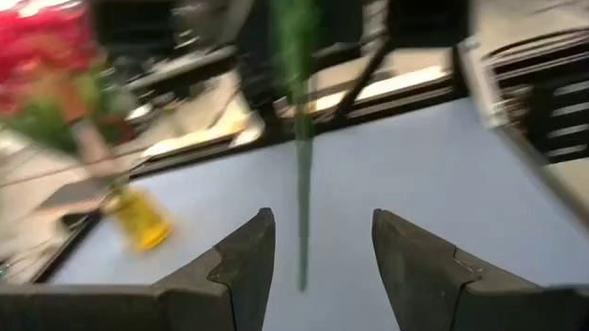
Q1. please estimate depth for the point at (168, 129)
A1. 140.5 inches

Q2. Depth of the point at (99, 214) from the viewer?
A2. 24.1 inches

Q3. Tell me the distance from the camera to the point at (296, 193).
A3. 18.3 inches

Q4. What distance separates the point at (296, 193) from the point at (362, 238)?
A4. 5.5 inches

Q5. How much distance separates the camera from the point at (434, 121)?
A5. 19.6 inches

Q6. how about the point at (395, 244), is it farther than 8 inches from the camera
A6. no

Q7. How far does the camera sit from the point at (362, 238)?
A7. 14.0 inches

Q8. How far away from the viewer does the point at (480, 154) sit?
A8. 15.9 inches

